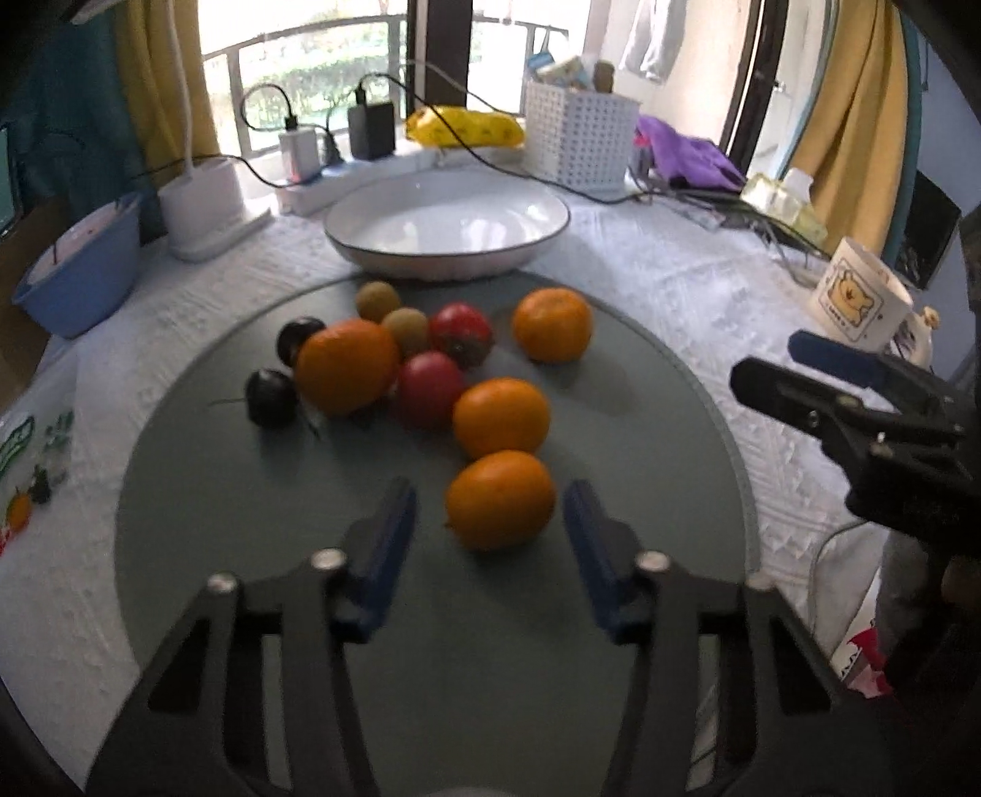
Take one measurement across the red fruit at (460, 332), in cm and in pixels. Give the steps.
Physical size ≈ 3.0 cm
Edge pixels: (436, 313), (488, 353)
Apparent size = √((488 - 436)² + (353 - 313)²) = 66 px
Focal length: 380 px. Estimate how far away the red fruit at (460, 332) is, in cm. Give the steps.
Depth = focal length · physical size / apparent size = 380 · 3.0 / 66 = 17.3 cm
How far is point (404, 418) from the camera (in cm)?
15.2
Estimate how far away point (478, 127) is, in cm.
35.8
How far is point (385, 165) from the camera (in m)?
0.338
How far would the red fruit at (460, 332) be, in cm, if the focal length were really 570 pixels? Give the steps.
Depth = focal length · physical size / apparent size = 570 · 3.0 / 66 = 25.9 cm
